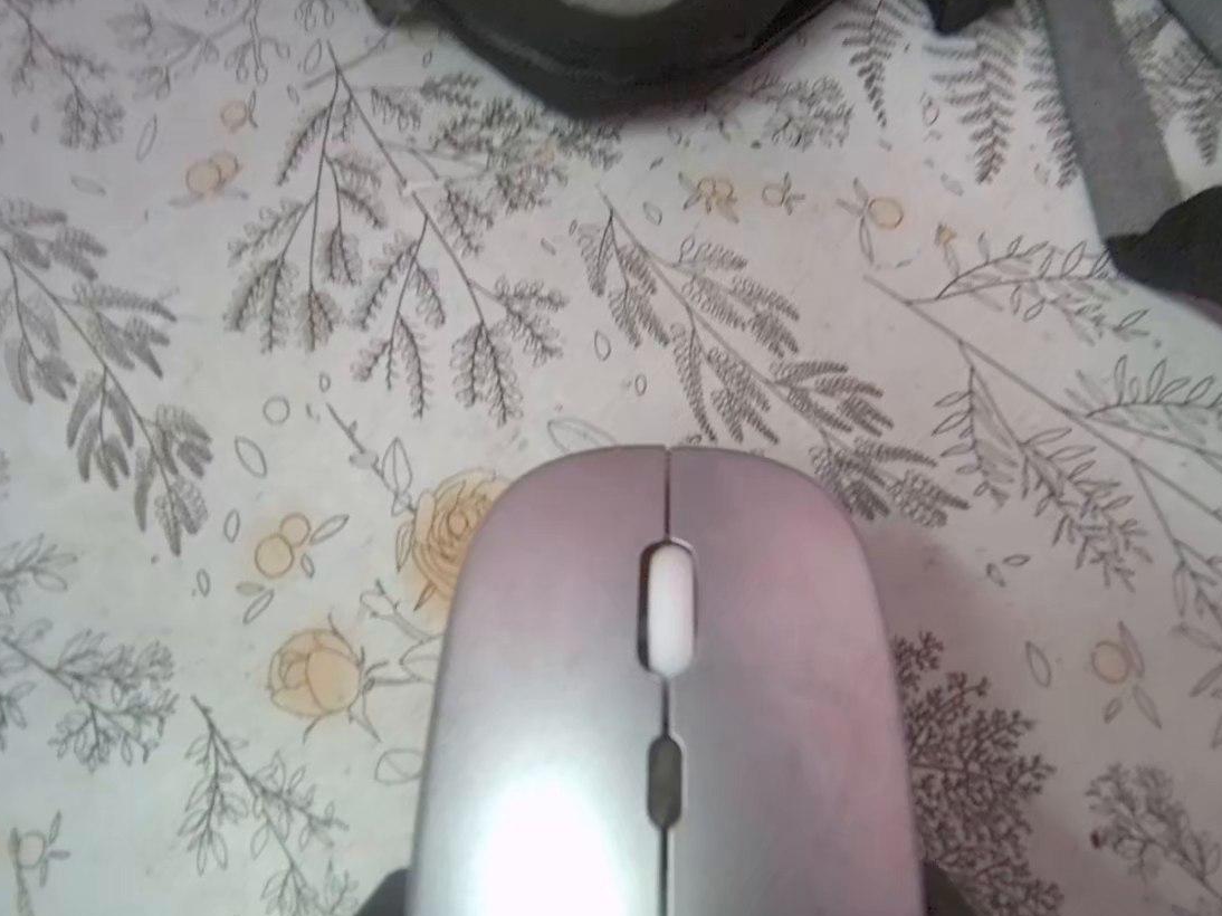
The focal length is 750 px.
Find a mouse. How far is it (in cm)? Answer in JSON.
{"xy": [667, 895], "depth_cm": 7.6}
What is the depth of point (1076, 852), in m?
0.138
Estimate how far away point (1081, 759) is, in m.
0.144
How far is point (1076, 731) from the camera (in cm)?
14.6
